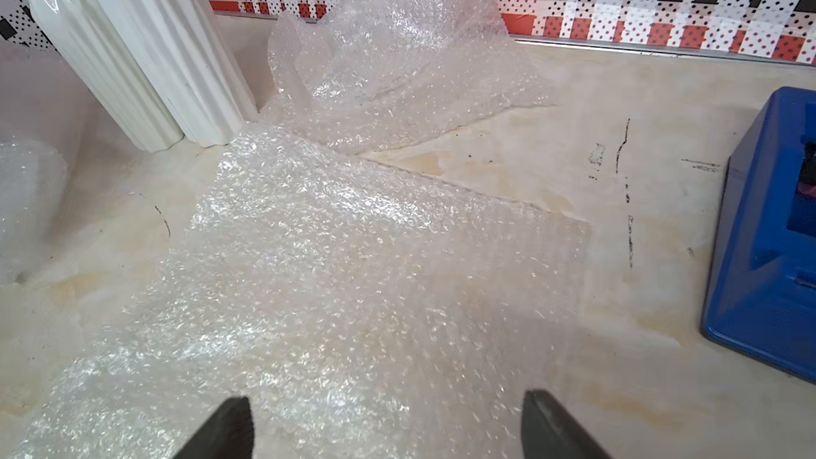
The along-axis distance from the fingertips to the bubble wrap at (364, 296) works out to 166 mm.
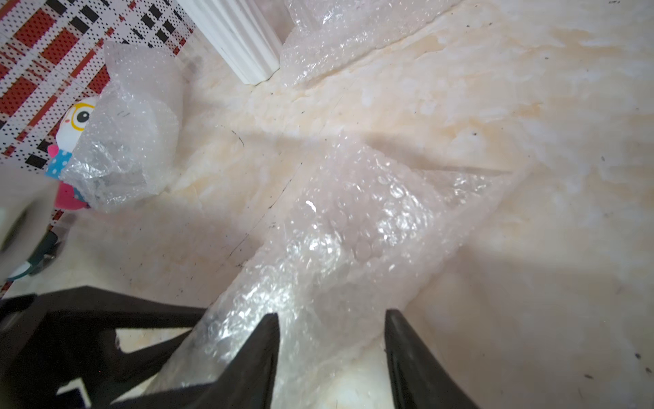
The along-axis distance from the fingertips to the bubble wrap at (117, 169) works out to 205 mm.
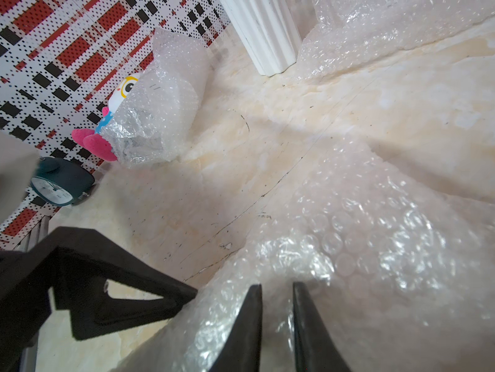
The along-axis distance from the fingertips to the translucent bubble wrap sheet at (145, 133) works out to 228 mm.
